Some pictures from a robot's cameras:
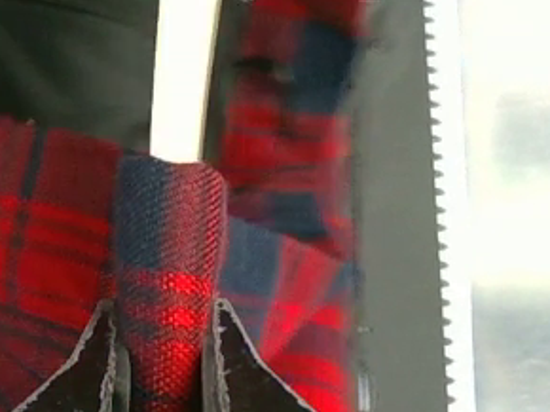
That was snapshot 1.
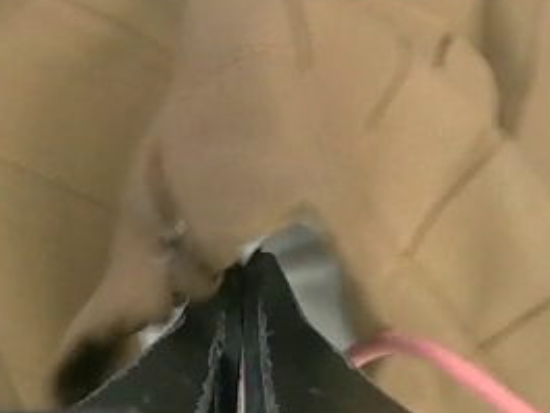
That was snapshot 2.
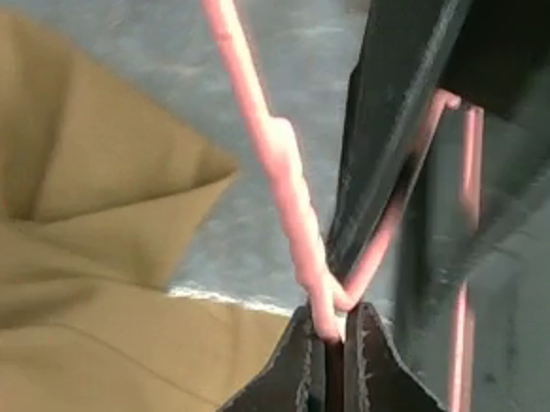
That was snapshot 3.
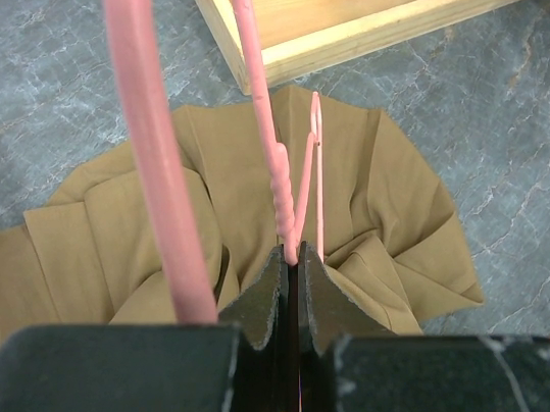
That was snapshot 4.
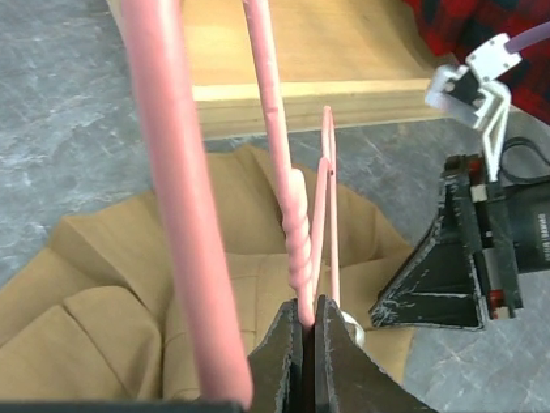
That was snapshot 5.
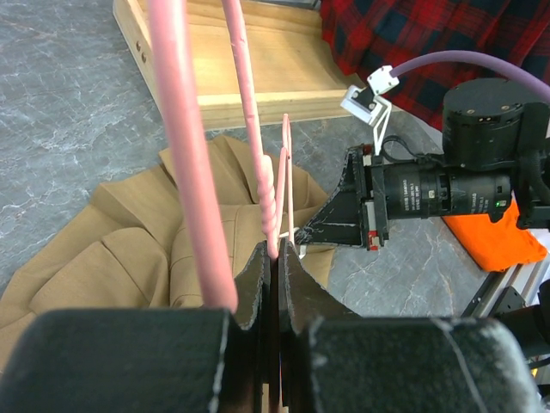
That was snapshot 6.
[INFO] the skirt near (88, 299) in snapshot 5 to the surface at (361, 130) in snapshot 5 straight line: 345 mm
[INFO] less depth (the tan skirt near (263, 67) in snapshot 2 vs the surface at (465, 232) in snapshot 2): the tan skirt near (263, 67) in snapshot 2
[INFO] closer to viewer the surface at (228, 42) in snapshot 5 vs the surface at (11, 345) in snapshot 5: the surface at (11, 345) in snapshot 5
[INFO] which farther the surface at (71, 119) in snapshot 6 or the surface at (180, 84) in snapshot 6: the surface at (71, 119) in snapshot 6
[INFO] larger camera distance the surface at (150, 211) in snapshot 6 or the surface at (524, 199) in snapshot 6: the surface at (150, 211) in snapshot 6
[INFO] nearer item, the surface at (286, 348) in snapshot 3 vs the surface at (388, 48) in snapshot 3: the surface at (286, 348) in snapshot 3
